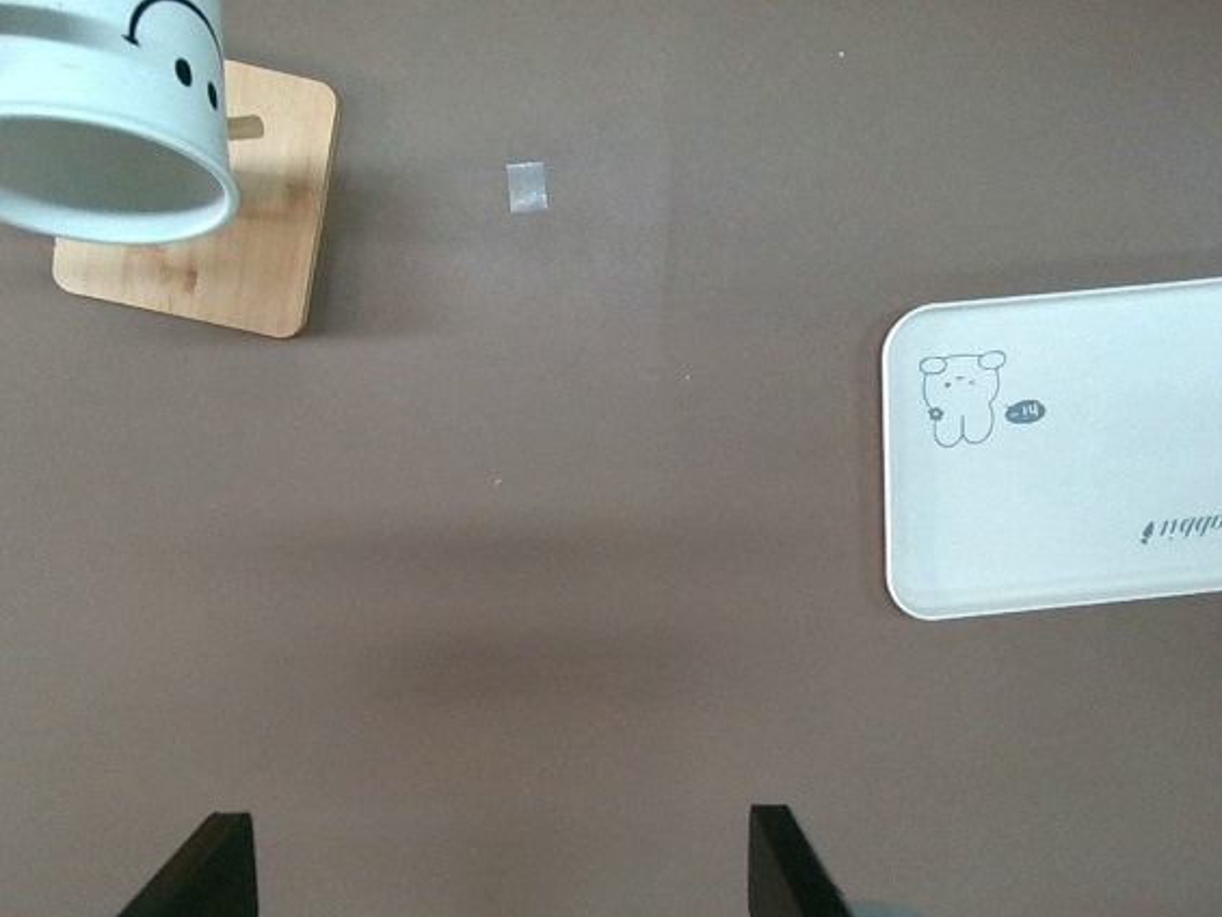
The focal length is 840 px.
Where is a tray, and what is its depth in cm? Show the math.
Position in the image: (1065, 431)
Edge pixels: (1054, 296), (1082, 604)
Span in pixels = sqrt((1082 - 1054)**2 + (604 - 296)**2) = 309 px
True span ~ 22.0 cm
Distance = focal length * true span / span in pixels = 840 * 22.0 / 309 = 59.8 cm
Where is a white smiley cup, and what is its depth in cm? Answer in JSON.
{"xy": [81, 102], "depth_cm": 25.2}
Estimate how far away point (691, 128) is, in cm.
53.6
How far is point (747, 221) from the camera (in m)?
0.548
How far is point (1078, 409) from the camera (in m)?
0.574
